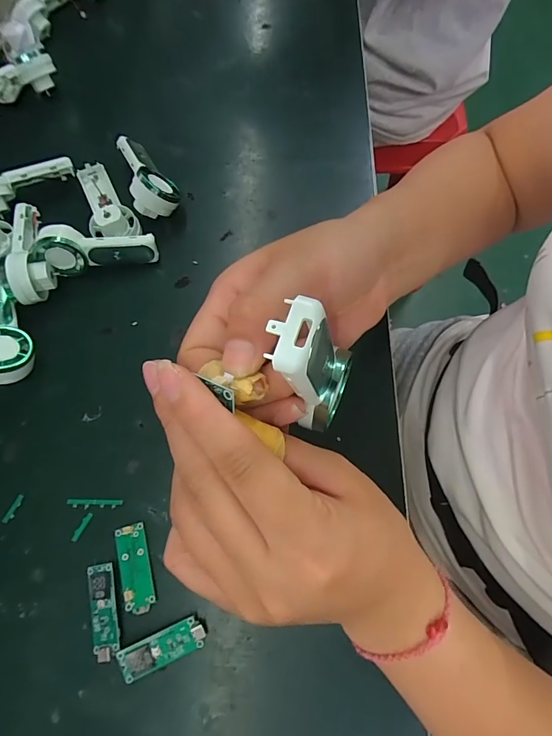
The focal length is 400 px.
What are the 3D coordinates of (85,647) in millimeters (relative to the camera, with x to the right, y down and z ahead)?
(-115, 168, 243)

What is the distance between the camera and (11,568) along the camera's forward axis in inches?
10.19

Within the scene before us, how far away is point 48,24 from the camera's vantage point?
0.417m

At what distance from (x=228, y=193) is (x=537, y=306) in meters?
0.270

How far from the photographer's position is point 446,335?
0.425 m

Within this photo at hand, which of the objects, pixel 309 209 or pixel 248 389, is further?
pixel 309 209

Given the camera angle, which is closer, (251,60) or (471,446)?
(471,446)

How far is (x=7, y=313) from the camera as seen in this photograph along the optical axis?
0.298 metres

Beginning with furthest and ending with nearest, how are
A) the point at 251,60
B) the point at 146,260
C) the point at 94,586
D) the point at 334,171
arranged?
the point at 251,60
the point at 334,171
the point at 146,260
the point at 94,586

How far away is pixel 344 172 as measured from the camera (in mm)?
366

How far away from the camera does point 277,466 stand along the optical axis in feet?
0.436

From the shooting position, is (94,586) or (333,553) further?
(94,586)

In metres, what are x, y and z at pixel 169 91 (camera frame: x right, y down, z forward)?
(-0.107, -0.276, 0.394)

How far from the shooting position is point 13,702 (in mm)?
234

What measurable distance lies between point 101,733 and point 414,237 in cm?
32.5

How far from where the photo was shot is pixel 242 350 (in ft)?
0.471

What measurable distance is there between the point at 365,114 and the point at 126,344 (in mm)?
308

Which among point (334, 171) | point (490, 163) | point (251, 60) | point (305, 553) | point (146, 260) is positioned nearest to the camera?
point (305, 553)

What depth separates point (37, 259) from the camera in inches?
12.05

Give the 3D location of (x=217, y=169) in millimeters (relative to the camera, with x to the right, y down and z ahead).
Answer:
(-55, -185, 370)

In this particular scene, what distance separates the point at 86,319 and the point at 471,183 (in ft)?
0.975

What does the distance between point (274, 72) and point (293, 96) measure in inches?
1.45

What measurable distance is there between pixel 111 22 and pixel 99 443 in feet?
1.649
